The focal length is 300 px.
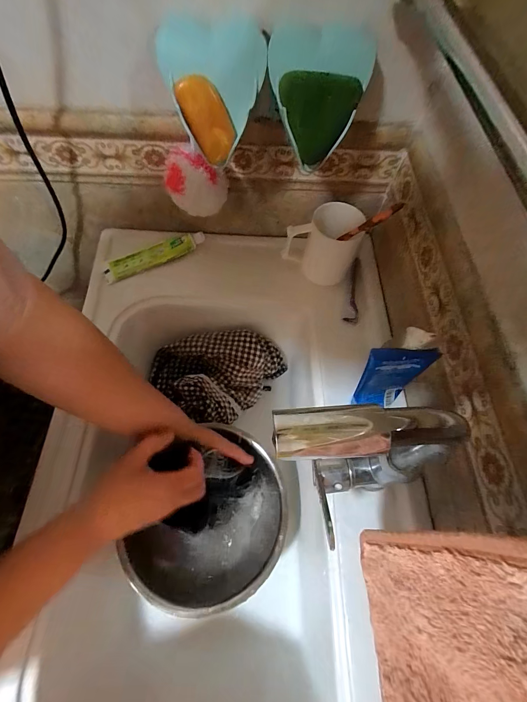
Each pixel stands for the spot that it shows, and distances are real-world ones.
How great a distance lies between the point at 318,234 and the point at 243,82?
7.57 inches

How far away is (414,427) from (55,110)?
0.531 meters

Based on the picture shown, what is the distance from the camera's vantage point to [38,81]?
351mm

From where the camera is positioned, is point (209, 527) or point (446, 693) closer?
point (446, 693)

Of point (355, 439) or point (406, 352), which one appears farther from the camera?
point (406, 352)

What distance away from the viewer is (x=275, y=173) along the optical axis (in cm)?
44.9

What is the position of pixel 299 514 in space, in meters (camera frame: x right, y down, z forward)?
(0.057, 0.261, 0.487)

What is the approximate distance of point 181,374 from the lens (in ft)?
1.760

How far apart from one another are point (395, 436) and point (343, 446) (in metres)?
0.030

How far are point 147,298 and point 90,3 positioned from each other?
326mm

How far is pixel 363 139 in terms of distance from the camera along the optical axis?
1.316 ft

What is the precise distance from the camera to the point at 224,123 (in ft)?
1.047

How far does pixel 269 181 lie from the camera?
0.459 m

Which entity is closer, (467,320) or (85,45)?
(467,320)

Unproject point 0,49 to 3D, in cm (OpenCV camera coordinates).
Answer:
(-27.4, -31.5, 31.8)

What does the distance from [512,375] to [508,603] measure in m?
0.183

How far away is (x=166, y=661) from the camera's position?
38.6 centimetres

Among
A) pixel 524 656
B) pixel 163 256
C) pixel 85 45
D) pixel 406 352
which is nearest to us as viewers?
pixel 524 656

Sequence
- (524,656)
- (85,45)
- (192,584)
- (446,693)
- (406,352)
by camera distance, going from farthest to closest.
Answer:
(192,584) > (85,45) > (406,352) > (446,693) > (524,656)

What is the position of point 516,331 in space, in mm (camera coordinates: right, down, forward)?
(205, -16, 246)

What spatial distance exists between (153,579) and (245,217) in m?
0.560

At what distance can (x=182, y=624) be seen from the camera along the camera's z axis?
0.422m

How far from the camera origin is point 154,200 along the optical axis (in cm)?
48.8
